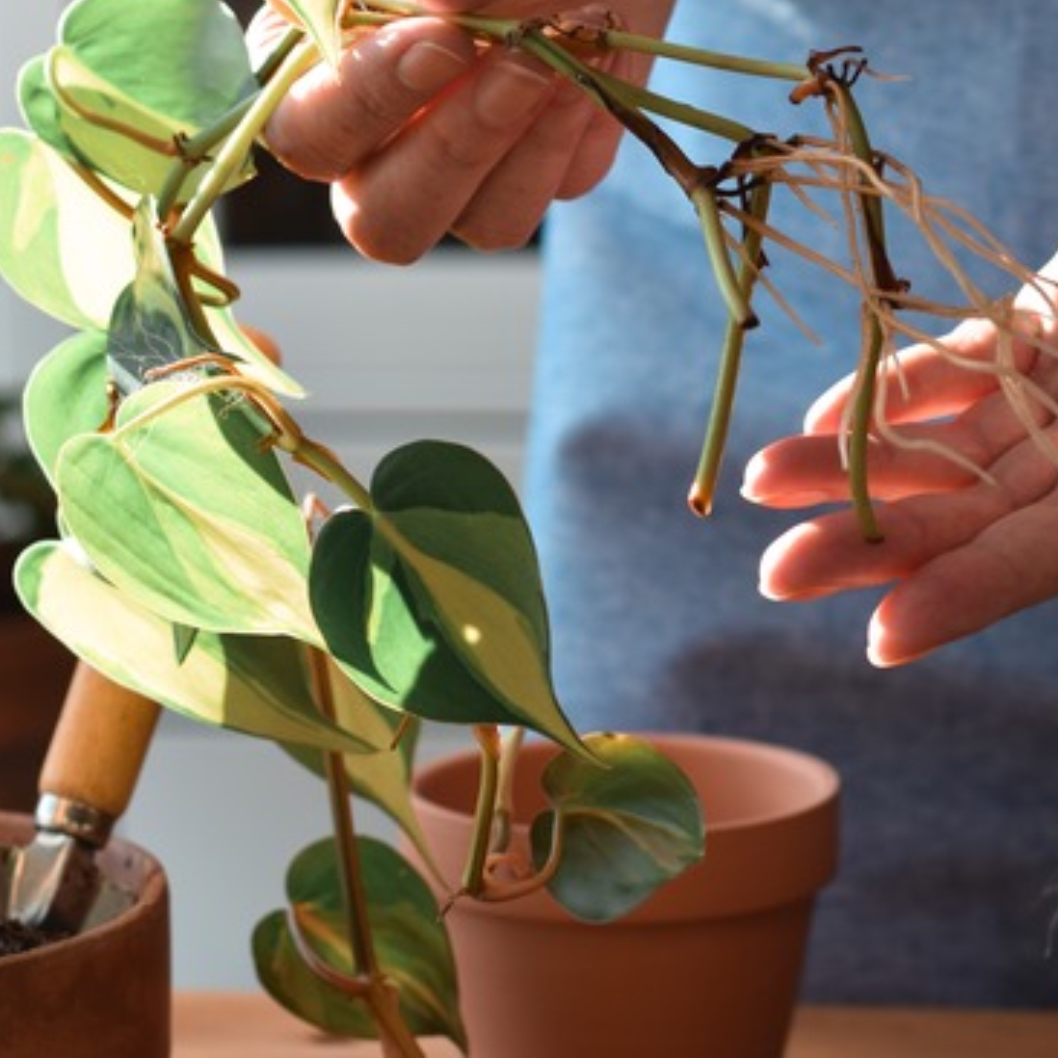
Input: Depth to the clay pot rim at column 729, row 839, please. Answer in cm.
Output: 92.0
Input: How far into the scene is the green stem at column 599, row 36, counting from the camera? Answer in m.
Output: 0.836
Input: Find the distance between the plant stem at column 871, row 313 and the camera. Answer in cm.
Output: 81.5
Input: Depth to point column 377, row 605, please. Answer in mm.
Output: 802
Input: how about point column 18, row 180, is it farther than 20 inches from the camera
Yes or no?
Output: Yes
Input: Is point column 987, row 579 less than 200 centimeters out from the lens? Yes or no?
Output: Yes
